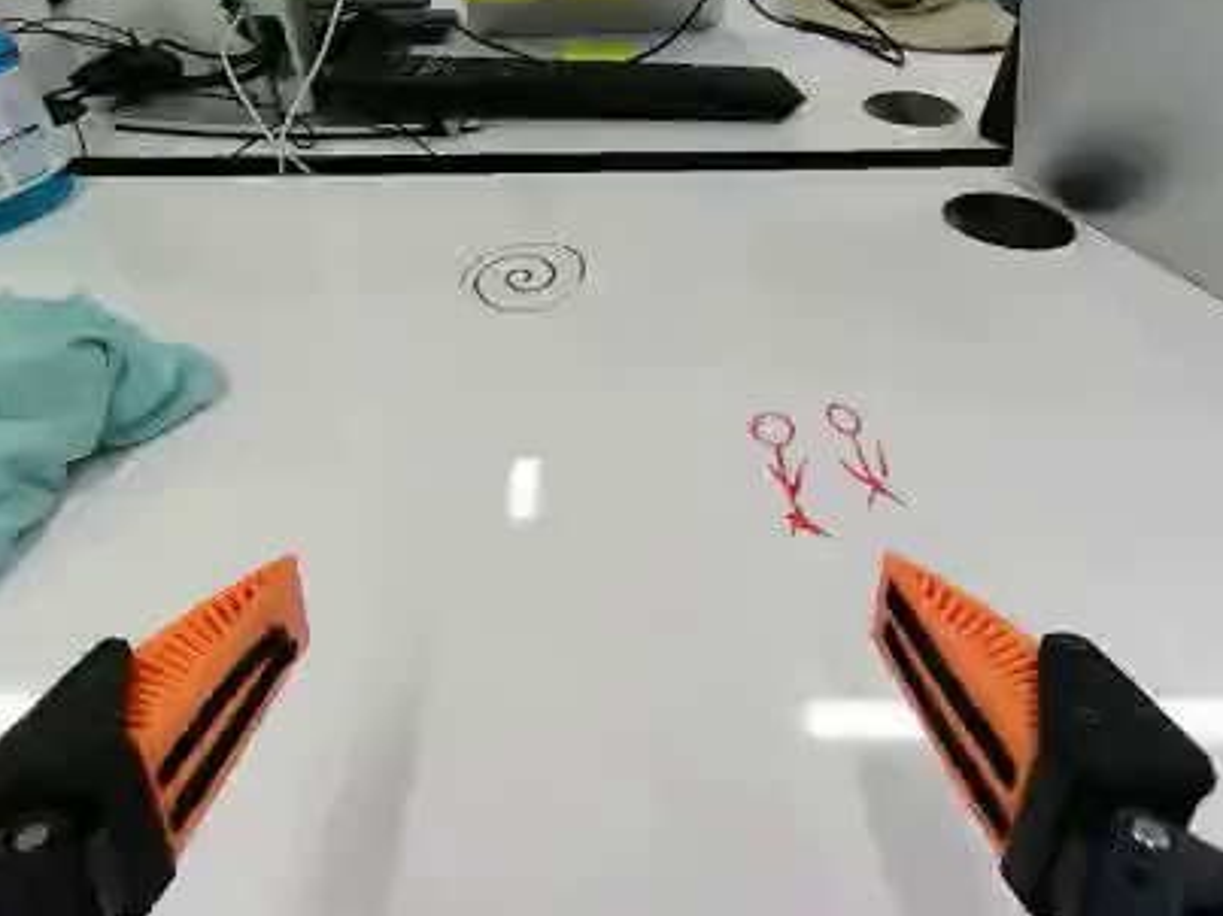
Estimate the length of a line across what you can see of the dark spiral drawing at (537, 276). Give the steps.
Physical size ≈ 8.0 cm
Endpoints: (459, 282), (583, 273)
Size in the image = √((583 - 459)² + (282 - 273)²) = 124 px
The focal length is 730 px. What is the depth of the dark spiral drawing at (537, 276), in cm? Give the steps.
Distance = focal length · physical size / size in the image = 730 · 8.0 / 124 = 47.1 cm
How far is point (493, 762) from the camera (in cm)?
22.4
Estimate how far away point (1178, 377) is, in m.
0.39
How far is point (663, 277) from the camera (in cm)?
46.9
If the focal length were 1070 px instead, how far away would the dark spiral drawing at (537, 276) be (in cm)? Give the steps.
Distance = focal length · physical size / size in the image = 1070 · 8.0 / 124 = 69.0 cm
